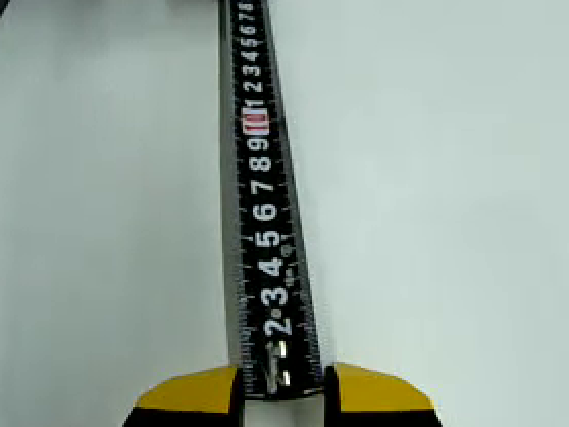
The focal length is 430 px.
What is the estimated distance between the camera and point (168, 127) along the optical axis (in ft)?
0.598

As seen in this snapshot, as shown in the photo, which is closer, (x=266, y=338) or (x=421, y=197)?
(x=266, y=338)

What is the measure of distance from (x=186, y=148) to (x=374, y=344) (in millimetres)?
108

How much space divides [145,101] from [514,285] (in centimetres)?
17.8

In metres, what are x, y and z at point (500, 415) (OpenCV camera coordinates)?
(0.075, 0.074, 0.128)

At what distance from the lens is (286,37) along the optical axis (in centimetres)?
20.5

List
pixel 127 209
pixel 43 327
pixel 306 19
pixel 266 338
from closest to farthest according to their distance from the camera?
pixel 266 338 → pixel 43 327 → pixel 127 209 → pixel 306 19

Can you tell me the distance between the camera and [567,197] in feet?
0.531

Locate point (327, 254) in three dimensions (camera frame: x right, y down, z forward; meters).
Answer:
(0.015, 0.015, 0.156)

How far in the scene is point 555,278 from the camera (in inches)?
5.80

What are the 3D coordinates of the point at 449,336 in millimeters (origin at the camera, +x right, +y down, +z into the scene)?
(58, 45, 142)

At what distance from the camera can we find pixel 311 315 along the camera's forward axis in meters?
0.128

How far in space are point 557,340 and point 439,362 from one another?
0.050m

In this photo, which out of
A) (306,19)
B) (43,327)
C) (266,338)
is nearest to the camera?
(266,338)

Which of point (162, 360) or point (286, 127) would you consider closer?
point (162, 360)

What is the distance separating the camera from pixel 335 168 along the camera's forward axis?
0.172m

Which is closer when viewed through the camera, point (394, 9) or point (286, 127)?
point (286, 127)

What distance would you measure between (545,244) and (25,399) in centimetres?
21.2

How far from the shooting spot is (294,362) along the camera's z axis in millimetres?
120

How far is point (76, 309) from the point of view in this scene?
5.82 inches

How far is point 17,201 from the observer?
16.8 cm

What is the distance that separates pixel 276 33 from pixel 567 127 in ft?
0.515

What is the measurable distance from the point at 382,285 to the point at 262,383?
0.191 feet
